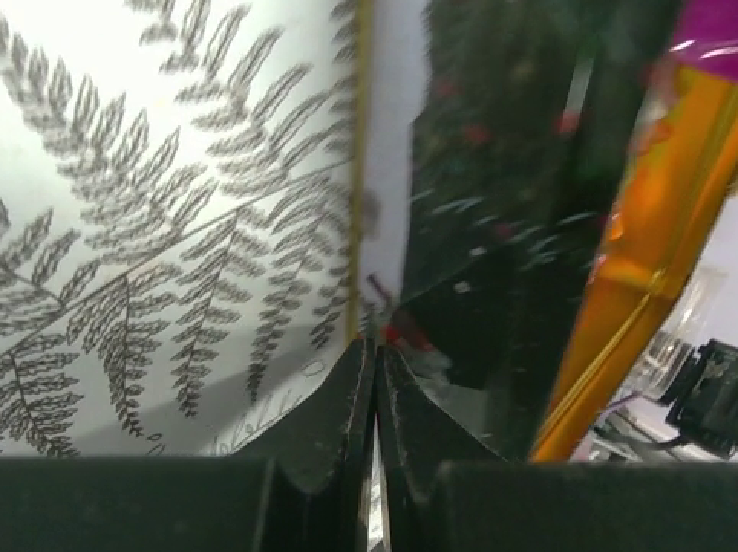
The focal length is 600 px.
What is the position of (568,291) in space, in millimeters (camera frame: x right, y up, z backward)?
(36, -3, -106)

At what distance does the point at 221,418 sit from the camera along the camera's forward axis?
132 millimetres

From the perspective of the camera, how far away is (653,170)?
0.253m

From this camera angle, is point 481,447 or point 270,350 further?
point 270,350

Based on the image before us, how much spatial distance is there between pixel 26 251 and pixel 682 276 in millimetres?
256

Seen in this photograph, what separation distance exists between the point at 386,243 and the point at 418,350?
27 millimetres

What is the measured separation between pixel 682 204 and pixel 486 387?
0.168 metres

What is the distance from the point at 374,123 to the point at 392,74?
0.012 metres

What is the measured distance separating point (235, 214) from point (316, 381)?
0.063 metres

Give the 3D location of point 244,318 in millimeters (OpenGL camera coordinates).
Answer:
(-26, -9, -124)

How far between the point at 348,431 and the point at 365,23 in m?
0.074

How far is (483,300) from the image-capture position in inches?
4.77

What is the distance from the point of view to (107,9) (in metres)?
0.076

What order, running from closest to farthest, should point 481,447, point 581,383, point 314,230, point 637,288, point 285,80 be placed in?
point 481,447, point 285,80, point 314,230, point 581,383, point 637,288

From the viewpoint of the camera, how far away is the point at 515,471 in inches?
1.30

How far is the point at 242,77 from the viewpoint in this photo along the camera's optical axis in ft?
0.319

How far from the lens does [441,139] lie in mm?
110

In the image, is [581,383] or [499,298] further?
[581,383]

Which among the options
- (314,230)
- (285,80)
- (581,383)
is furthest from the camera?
(581,383)

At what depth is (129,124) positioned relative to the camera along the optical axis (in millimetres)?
85

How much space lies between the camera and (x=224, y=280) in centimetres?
11.4

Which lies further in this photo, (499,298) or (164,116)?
(499,298)

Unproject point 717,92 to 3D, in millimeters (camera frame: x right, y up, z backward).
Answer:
(133, 70, -226)
